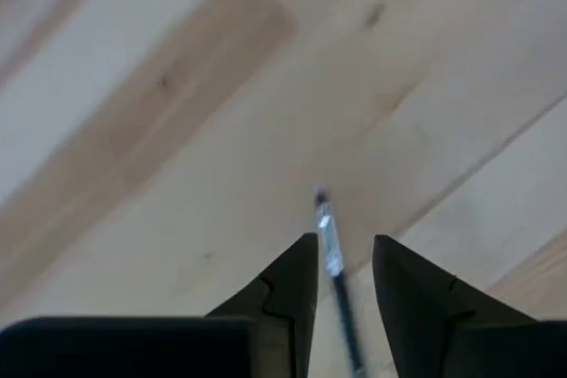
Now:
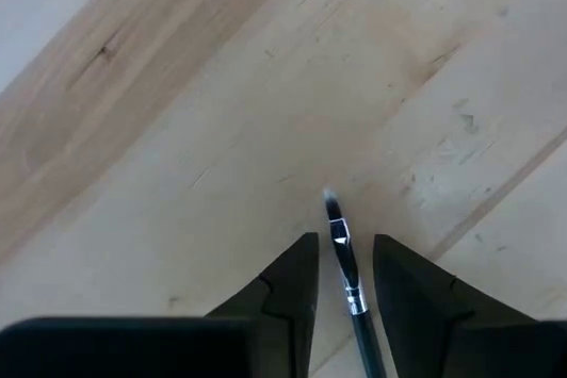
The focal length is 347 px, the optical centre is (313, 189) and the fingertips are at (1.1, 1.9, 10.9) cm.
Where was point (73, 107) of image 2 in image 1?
[139, 121]
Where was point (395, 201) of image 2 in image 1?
[369, 193]
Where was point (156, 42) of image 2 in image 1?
[198, 78]
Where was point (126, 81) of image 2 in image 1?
[177, 103]
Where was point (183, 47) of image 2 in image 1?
[217, 82]
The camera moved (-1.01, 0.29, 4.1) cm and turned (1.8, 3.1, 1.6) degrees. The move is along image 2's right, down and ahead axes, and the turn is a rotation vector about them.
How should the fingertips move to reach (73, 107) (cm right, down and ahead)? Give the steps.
In image 1: (139, 121)
Lens distortion: small
Without the rotation = (139, 121) rotated by (-1.8, -3.1, -1.6) degrees = (114, 136)
Shift in x = 114 - 73 = 41 px
Pixels from centre = 114 - 313 = -199 px
Depth = (focal length * move right - pixels from centre * move ahead) / shift = (347 * (-1.01) - (-199) * 4.1) / 41 = (-350.47 - (-815.9)) / 41 = 465.43 / 41 = 11.4 cm
Right of the camera = (x - centre x) * depth / focal length = (73 - 313) * 11.4 / 347 = -7.9 cm
Down from the camera = (y - centre y) * depth / focal length = (107 - 189) * 11.4 / 347 = -2.7 cm
From the fingertips = (right, down, depth) - fingertips = (-7.9, -2.7, 11.4) - (1.1, 1.9, 10.9) = (-9.0, -4.6, 0.5) cm
Is that point where the fingertips would close? no
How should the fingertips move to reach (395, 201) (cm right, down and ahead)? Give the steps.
In image 1: (369, 193)
Lens distortion: small
Without the rotation = (369, 193) rotated by (-1.8, -3.1, -1.6) degrees = (350, 203)
Shift in x = 350 - 395 = -45 px
Pixels from centre = 350 - 313 = 37 px
Depth = (focal length * move right - pixels from centre * move ahead) / shift = (347 * (-1.01) - 37 * 4.1) / (-45) = (-350.47 - 151.7) / (-45) = -502.17 / (-45) = 11.2 cm
Right of the camera = (x - centre x) * depth / focal length = (395 - 313) * 11.2 / 347 = 2.6 cm
Down from the camera = (y - centre y) * depth / focal length = (201 - 189) * 11.2 / 347 = 0.4 cm
From the fingertips = (right, down, depth) - fingertips = (2.6, 0.4, 11.2) - (1.1, 1.9, 10.9) = (1.5, -1.5, 0.3) cm
Is that point where the fingertips would close? maybe
